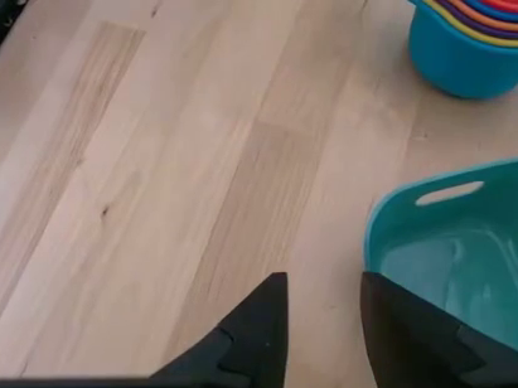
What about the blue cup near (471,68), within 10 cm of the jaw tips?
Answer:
No
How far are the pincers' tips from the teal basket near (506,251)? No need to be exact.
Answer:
16 cm
